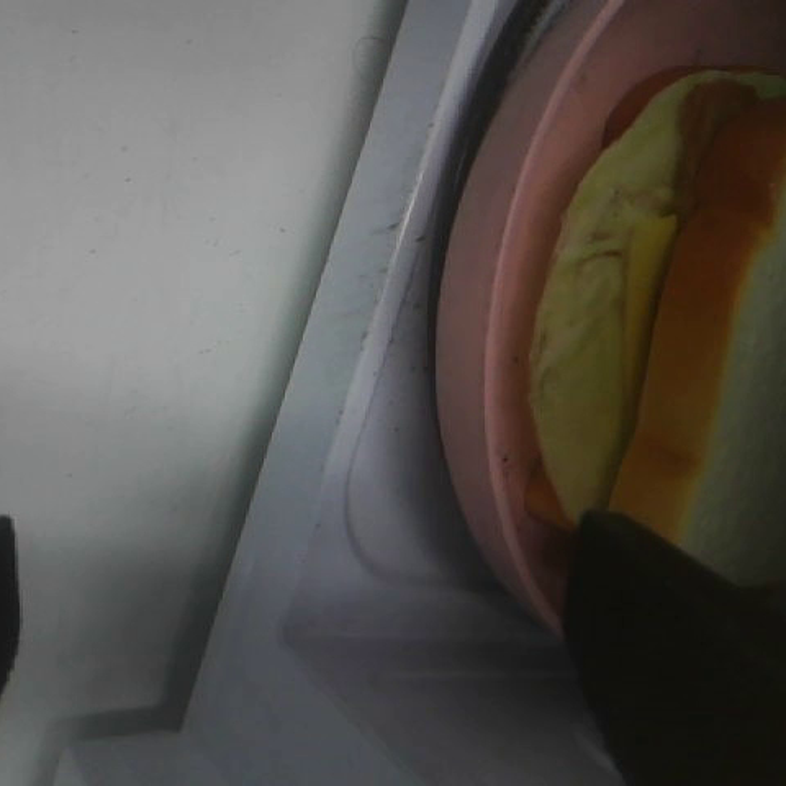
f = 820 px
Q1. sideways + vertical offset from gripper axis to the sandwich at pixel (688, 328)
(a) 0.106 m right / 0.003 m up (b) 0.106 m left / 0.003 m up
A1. a

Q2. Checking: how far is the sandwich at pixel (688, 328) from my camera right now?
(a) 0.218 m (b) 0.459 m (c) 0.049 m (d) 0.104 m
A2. a

